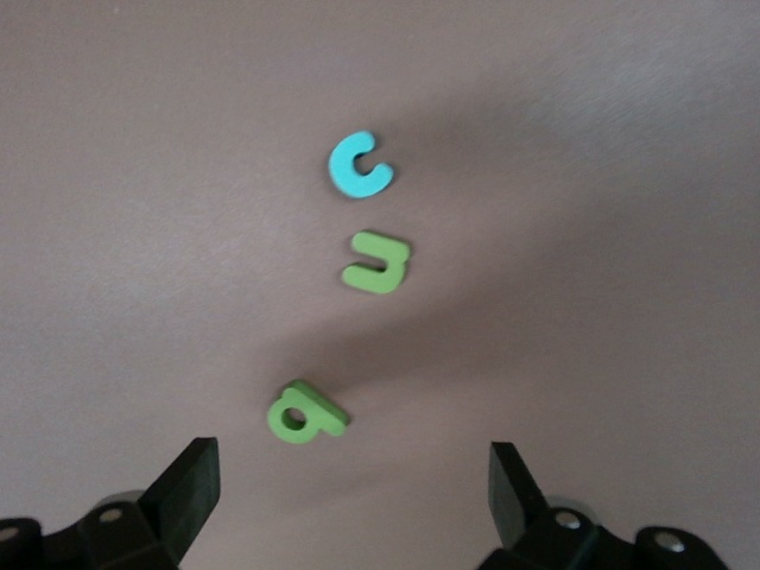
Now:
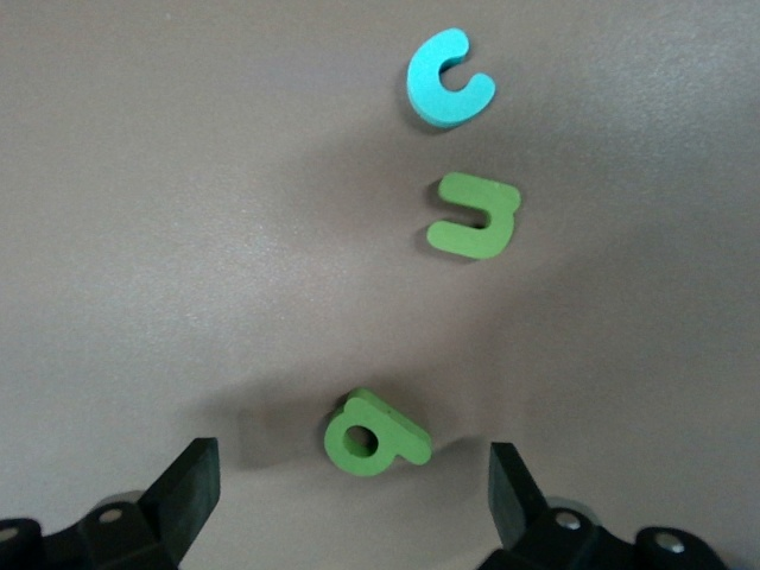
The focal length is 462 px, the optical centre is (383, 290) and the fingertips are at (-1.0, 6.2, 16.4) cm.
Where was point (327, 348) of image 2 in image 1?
[271, 350]
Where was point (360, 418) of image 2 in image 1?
[294, 403]
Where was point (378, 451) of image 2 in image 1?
[306, 426]
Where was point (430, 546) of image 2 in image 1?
[342, 493]
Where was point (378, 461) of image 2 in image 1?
[306, 433]
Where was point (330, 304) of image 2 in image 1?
[274, 319]
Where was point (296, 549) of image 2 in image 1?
[245, 495]
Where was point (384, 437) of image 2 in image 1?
[311, 416]
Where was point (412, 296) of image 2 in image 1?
[333, 315]
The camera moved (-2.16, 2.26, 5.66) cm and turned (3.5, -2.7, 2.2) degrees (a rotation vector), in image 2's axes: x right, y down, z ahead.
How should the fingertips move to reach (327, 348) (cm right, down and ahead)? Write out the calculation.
Same point in image 1: (271, 350)
Lens distortion: small
Without the rotation = (271, 350) rotated by (-3.5, 2.7, -2.2) degrees = (296, 382)
Disparity in y = 382 − 348 = 34 px
Pixels from centre = 382 − 290 = 92 px
Depth = (focal length × move down − pixels from centre × move ahead) / disparity = (462 × 2.26 − 92 × 5.66) / 34 = (1044.12 − 520.72) / 34 = 523.4 / 34 = 15.4 cm
Right of the camera = (x − centre x) × depth / focal length = (327 − 383) × 15.4 / 462 = -1.9 cm
Down from the camera = (y − centre y) × depth / focal length = (348 − 290) × 15.4 / 462 = 1.9 cm
Offset = (right, down, depth) − fingertips = (-1.9, 1.9, 15.4) − (-1.0, 6.2, 16.4) = (-0.9, -4.3, -1.0) cm
If I closed now, would that point be between the fingertips? no
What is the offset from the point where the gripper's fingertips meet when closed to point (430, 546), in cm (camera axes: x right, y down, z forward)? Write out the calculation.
Same point in image 1: (342, 493)
Lens distortion: small
Without the rotation = (342, 493) rotated by (-3.5, 2.7, -2.2) degrees = (372, 528)
Disparity in x = 372 − 430 = -58 px
Pixels from centre = 372 − 383 = -11 px
Depth = (focal length × move right − pixels from centre × move ahead) / disparity = (462 × (-2.16) − (-11) × 5.66) / (-58) = (-997.92 − (-62.26)) / (-58) = -935.66 / (-58) = 16.1 cm
Right of the camera = (x − centre x) × depth / focal length = (430 − 383) × 16.1 / 462 = 1.6 cm
Down from the camera = (y − centre y) × depth / focal length = (546 − 290) × 16.1 / 462 = 8.9 cm
Offset = (right, down, depth) − fingertips = (1.6, 8.9, 16.1) − (-1.0, 6.2, 16.4) = (2.6, 2.7, -0.3) cm
If I closed now, would that point be between the fingertips? no
